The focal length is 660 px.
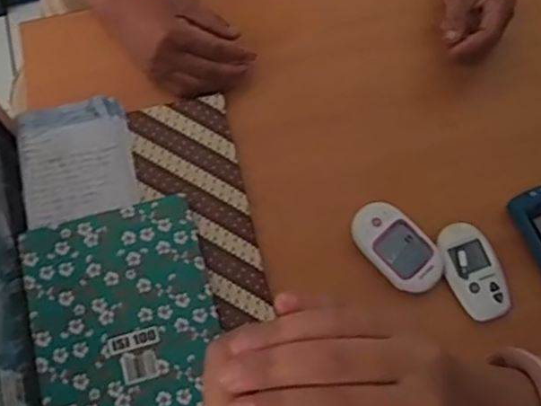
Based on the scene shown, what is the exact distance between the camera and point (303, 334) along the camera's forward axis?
0.272 metres

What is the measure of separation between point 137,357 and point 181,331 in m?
0.042

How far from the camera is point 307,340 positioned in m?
0.270

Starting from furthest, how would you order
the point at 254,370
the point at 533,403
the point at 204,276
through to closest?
the point at 204,276, the point at 533,403, the point at 254,370

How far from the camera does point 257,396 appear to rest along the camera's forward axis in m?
0.262

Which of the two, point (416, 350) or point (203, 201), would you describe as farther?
point (203, 201)

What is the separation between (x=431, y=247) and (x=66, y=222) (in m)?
0.345

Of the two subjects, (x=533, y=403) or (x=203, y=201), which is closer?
(x=533, y=403)

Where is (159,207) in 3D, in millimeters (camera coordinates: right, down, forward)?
(-105, 4, 621)

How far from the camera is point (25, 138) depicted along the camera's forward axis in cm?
64.4

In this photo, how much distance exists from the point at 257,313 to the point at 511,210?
274 mm

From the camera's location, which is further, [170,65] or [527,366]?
[170,65]

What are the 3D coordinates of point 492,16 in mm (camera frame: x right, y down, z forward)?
(222, -186, 645)

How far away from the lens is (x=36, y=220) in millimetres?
627

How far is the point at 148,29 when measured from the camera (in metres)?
0.652

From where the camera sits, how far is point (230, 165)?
653 mm

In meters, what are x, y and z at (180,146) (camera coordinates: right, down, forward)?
(-0.090, -0.056, 0.656)

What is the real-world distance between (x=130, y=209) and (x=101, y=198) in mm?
37

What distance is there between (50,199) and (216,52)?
214 mm

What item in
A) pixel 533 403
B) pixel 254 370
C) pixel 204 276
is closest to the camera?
pixel 254 370

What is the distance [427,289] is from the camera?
2.053 ft

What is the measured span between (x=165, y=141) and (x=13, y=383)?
26.3 cm

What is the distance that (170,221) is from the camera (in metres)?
0.616
